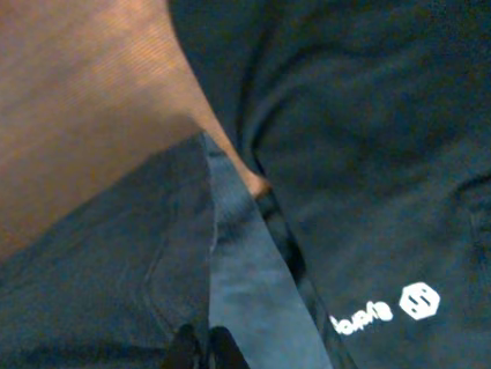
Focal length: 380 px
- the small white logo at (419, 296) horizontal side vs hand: right
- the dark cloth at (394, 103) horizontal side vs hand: right
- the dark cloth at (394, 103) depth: 239 mm
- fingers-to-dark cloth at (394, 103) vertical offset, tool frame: up 32 mm
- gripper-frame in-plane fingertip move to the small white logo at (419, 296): right 146 mm and down 88 mm
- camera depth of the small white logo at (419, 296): 251 mm
